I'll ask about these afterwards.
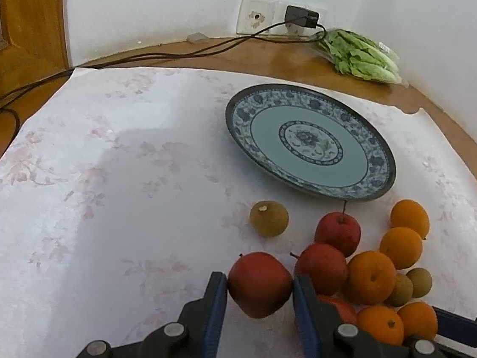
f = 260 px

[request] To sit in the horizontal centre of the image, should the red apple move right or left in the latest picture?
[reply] left
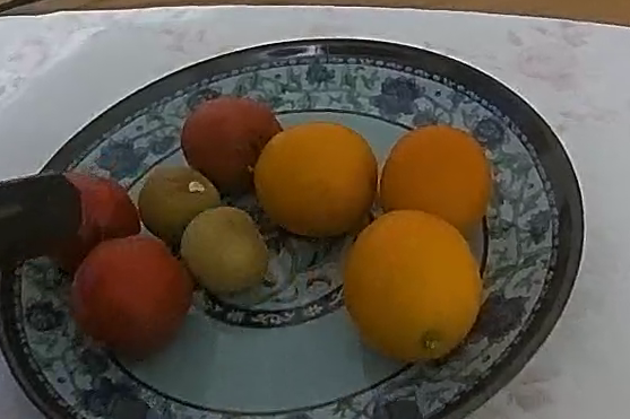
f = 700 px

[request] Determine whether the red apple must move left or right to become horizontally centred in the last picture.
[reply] right
